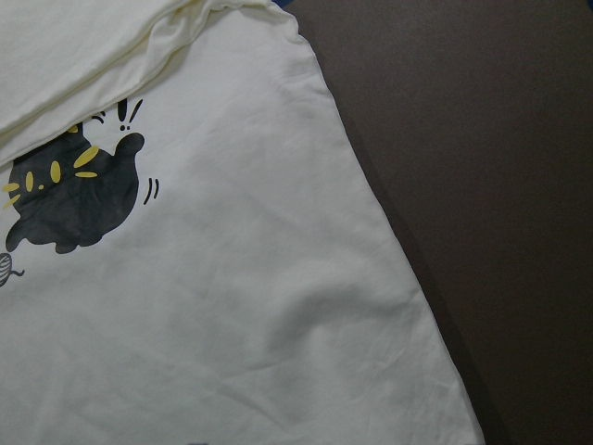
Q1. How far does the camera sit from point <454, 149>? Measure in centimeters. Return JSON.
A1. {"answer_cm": 27.2}

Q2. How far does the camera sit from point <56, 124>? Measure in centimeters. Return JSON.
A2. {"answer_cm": 37.8}

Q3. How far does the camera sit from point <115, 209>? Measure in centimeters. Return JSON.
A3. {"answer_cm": 34.5}

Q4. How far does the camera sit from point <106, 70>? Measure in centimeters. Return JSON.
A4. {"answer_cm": 36.8}

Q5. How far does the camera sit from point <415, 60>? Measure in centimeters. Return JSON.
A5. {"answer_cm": 28.8}

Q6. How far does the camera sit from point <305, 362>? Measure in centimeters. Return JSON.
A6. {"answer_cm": 28.2}

